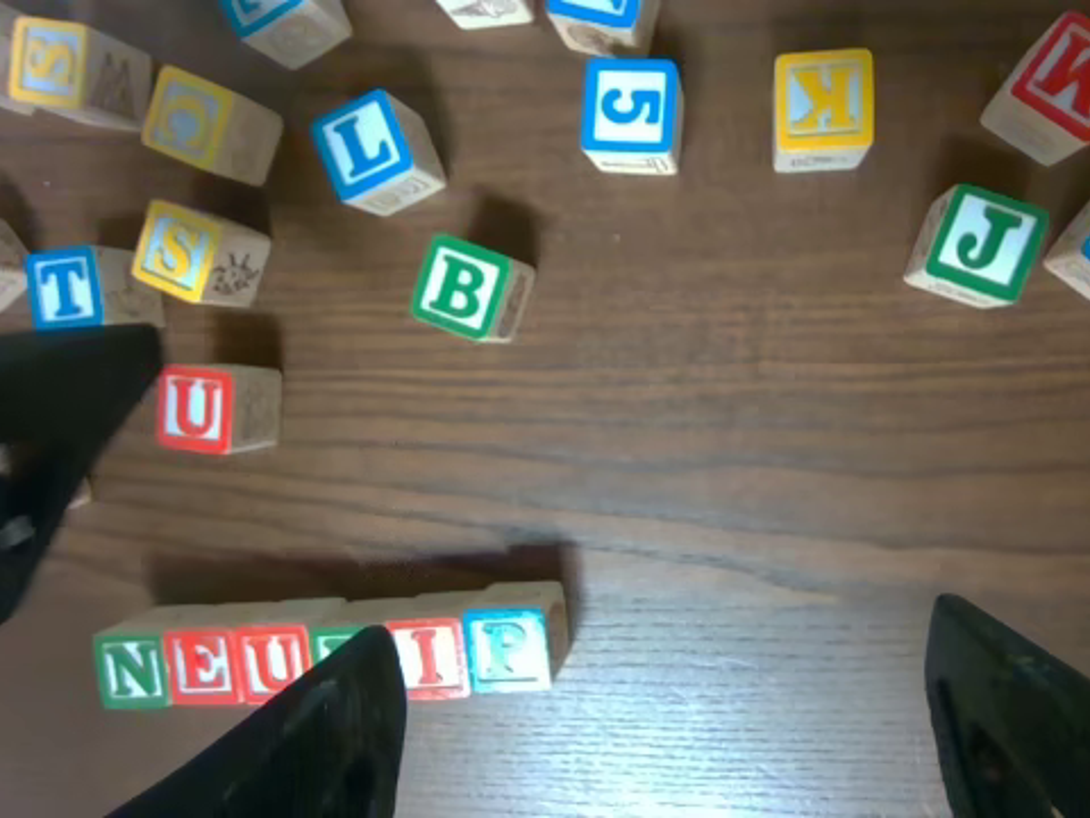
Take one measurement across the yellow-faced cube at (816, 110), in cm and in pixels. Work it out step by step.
True size ≈ 3.0 cm
Edges: (775, 110), (873, 110)
Size in pixels = 873 − 775 = 98 px
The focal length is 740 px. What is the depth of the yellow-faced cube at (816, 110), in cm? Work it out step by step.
Distance from the camera = focal length × true size / size in pixels = 740 × 3.0 / 98 = 22.7 cm
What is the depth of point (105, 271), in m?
0.274
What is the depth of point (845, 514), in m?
0.270
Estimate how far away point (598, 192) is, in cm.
27.3
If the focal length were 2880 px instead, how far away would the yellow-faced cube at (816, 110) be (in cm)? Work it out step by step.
Distance from the camera = focal length × true size / size in pixels = 2880 × 3.0 / 98 = 88.2 cm
